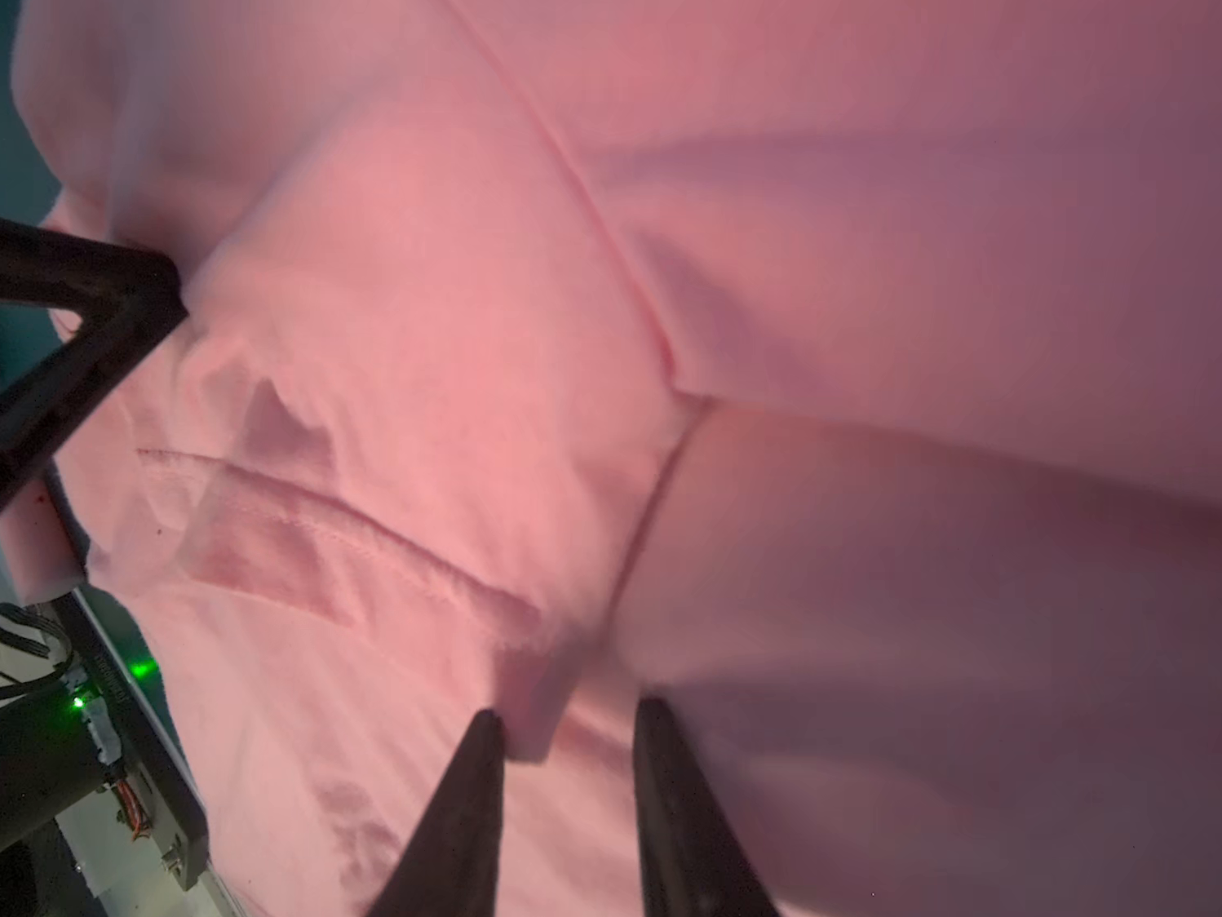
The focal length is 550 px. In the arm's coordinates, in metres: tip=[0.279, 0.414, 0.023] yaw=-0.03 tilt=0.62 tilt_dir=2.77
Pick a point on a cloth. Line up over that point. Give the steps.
Cloth: pixel (754, 343)
Spot straight below the gripper: (556, 738)
Gap right in the picture ≈ 0.027 m
Gap up in the picture ≈ 0.066 m
Picture right, in the arm's axes = (cos(yaw), sin(yaw)) = (cos(-0.03), sin(-0.03)) = (1.000, -0.030)
Picture up, in the arm's axes = (-sin(yaw), cos(yaw)) = (0.030, 1.000)
Move = gap right * picture right + gap up * picture up = 0.027 * (1.000, -0.030) + 0.066 * (0.030, 1.000) = (0.029, 0.065) m
Target = tip + move = (0.279, 0.414) + (0.029, 0.065) = (0.308, 0.479) m
Distance to move = sqrt(0.029^2 + 0.065^2) = 0.071 m
Already lined up (within 0.02 m)? 0.071 >= 0.02, so no
